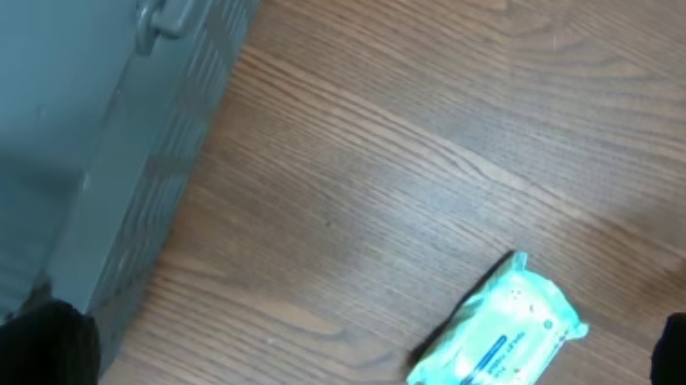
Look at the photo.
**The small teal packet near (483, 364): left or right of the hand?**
right

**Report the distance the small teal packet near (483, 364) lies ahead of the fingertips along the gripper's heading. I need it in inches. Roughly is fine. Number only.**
9

